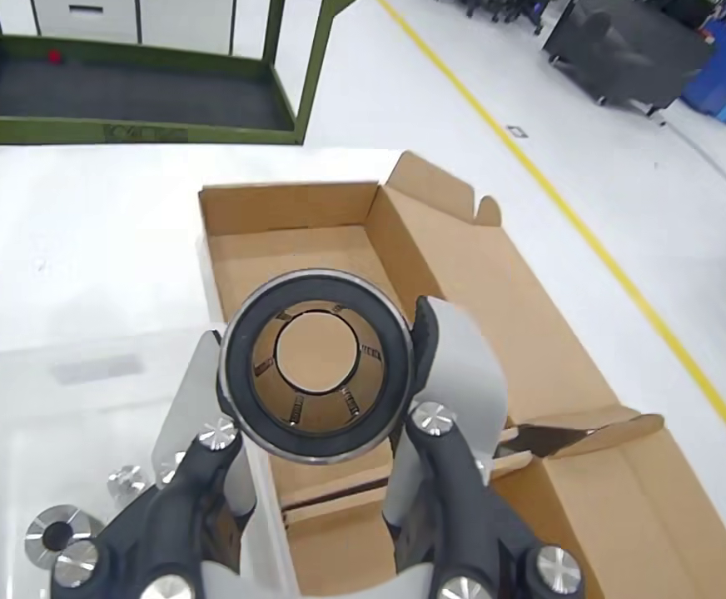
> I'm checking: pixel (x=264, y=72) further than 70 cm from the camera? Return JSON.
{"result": true}
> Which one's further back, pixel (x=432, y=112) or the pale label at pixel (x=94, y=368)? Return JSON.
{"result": "pixel (x=432, y=112)"}
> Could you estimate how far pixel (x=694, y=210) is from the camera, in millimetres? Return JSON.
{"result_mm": 2556}
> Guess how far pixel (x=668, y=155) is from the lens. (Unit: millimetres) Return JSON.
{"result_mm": 3050}
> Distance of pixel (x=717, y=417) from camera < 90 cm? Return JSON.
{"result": false}
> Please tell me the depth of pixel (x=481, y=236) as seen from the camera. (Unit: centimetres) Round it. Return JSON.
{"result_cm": 61}
